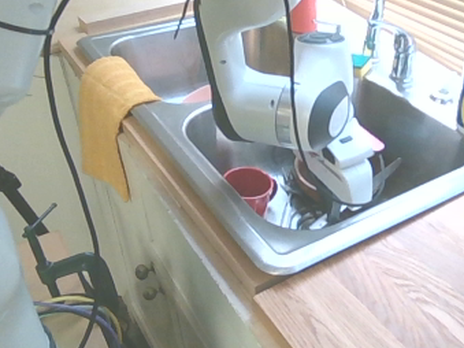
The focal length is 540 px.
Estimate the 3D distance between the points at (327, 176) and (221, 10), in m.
0.364
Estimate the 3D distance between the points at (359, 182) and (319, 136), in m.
0.130
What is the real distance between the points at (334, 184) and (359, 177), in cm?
6.2
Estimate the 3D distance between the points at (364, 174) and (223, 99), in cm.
23.5
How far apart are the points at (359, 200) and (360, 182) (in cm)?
3.0
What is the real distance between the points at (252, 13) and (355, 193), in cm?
34.3
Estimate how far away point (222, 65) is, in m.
0.690
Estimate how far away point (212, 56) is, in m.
0.675
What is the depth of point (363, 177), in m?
0.802
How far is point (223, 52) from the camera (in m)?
0.676
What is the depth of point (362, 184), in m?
0.805
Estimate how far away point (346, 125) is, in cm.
80.3
